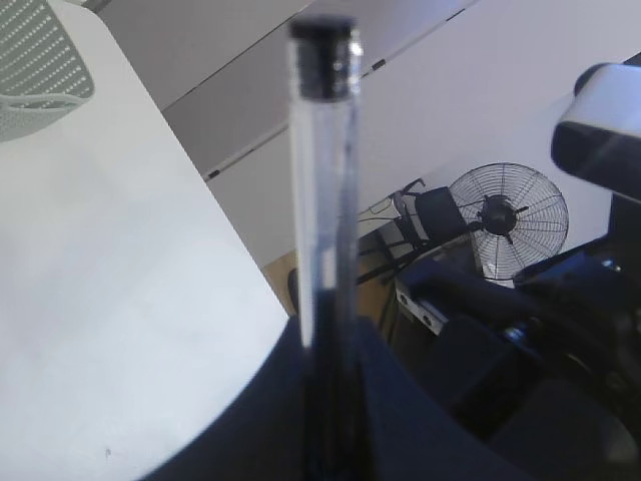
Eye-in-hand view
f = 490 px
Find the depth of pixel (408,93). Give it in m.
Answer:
1.55 m.
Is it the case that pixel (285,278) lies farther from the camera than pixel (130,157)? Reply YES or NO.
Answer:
YES.
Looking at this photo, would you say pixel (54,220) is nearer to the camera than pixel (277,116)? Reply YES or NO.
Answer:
YES.
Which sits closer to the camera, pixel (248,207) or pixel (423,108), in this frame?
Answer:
Pixel (423,108).
